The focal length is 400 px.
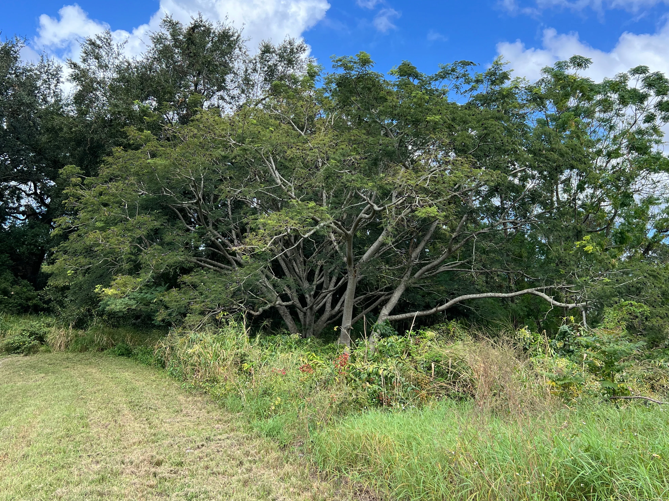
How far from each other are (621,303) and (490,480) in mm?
7124

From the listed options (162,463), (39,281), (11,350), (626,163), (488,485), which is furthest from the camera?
(39,281)

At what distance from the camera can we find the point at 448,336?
8.15 m

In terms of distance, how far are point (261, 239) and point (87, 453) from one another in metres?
5.14

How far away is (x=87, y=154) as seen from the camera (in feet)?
51.1

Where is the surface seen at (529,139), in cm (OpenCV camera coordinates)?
(497, -284, 1011)

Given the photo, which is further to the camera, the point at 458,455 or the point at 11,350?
the point at 11,350

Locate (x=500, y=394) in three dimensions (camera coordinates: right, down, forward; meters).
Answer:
(1.66, 1.43, 3.95)

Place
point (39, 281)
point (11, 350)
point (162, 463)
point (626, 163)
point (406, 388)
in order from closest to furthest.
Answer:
point (162, 463)
point (406, 388)
point (11, 350)
point (626, 163)
point (39, 281)

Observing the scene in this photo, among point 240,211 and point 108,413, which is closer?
point 108,413

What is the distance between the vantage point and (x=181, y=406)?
221 inches

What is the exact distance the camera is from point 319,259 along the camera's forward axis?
40.4 feet

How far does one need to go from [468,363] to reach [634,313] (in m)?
5.66

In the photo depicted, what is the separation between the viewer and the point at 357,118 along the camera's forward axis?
10.7 m

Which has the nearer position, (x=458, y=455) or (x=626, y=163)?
(x=458, y=455)

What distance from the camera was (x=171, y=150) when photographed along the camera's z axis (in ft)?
34.9

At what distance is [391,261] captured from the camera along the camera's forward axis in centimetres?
1272

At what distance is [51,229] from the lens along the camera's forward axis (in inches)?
699

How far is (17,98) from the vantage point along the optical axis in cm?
1557

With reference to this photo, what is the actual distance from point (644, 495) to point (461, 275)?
10.9m

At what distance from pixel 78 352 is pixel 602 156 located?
17377 mm

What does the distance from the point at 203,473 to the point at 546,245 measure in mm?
10801

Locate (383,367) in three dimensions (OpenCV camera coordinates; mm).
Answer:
(616, 1463, 4959)
